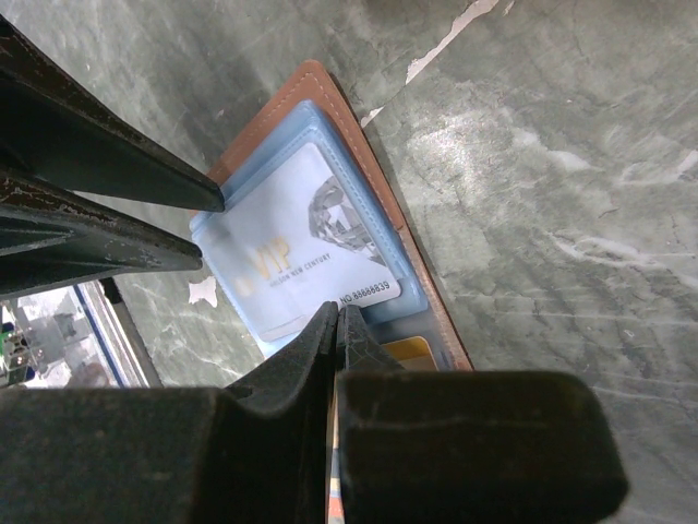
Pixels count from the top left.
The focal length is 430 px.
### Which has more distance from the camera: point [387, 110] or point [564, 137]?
point [387, 110]

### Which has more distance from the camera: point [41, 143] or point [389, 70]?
point [41, 143]

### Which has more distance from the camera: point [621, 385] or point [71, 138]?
point [71, 138]

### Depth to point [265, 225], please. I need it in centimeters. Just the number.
15.6

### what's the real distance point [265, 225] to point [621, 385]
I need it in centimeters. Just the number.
11.9

